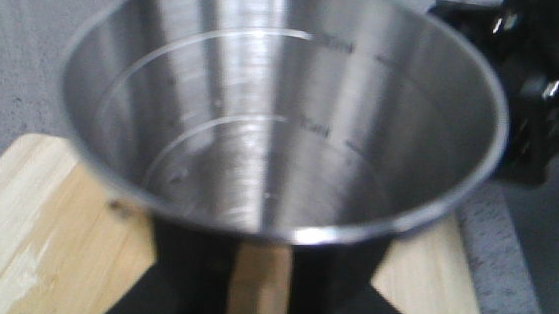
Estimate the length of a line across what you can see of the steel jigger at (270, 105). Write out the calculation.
True size ≈ 6.5 cm
Edge pixels: (63, 69), (504, 146)
Size in the image = sqrt((504 - 63)^2 + (146 - 69)^2) = 448 px
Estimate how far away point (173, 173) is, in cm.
11.4
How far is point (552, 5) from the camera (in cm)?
22.4
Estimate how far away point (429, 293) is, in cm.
24.5
